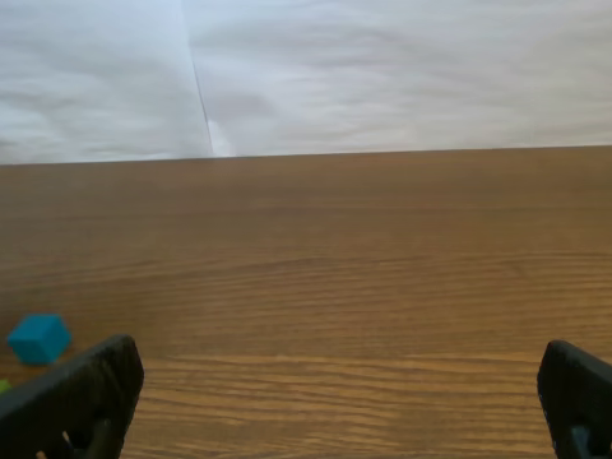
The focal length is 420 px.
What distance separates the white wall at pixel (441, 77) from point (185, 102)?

36.0 cm.

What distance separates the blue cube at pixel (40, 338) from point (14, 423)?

30.2 cm.

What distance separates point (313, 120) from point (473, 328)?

38.8 cm.

